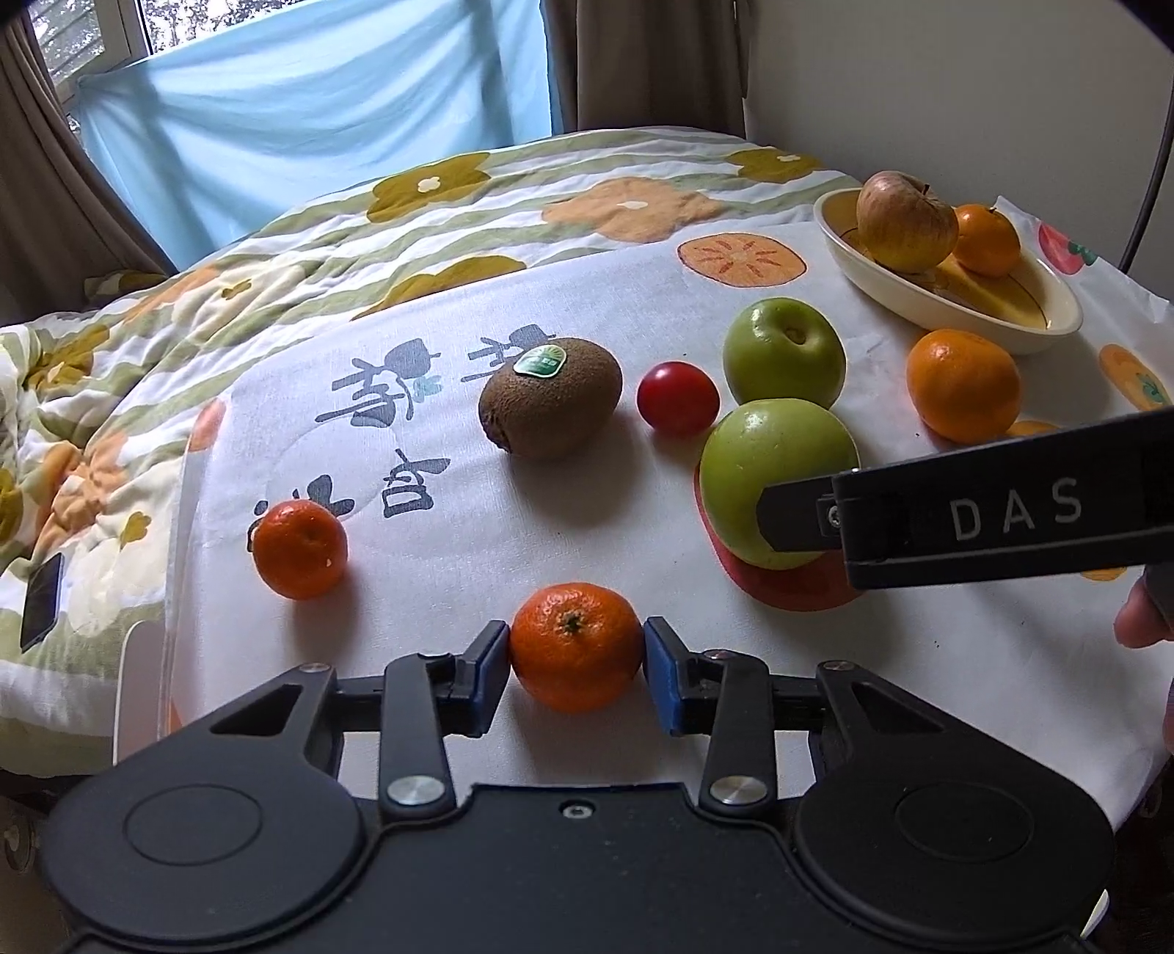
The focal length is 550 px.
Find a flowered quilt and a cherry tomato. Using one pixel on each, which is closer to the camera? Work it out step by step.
Flowered quilt: at (389, 236), depth ≈ 83.9 cm
Cherry tomato: at (679, 398), depth ≈ 20.8 cm
Comparison: 20.8 < 83.9
Closer to the camera: cherry tomato
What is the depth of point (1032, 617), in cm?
15.0
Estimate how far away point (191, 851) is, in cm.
4.1
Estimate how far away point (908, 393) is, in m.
0.23
